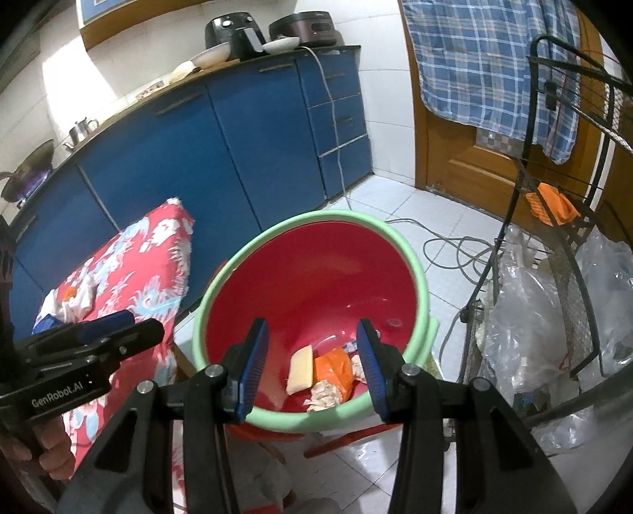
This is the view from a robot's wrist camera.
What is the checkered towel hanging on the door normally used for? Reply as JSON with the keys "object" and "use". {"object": "checkered towel", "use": "drying"}
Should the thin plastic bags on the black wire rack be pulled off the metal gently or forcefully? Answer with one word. Gently
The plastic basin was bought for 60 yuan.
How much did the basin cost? The basin cost 60 yuan.
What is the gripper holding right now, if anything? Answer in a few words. Nothing, it's empty
how far away is the bucket near (253, 253) from the camera in this shot
Reply in plain English. Looking through the camera, the bucket near (253, 253) is about 311 mm away.
What's the distance to the crumpled whitish tissue near (325, 395) from the camera position? Reply in plain English. Along the camera's viewing axis, the crumpled whitish tissue near (325, 395) is 337 mm out.
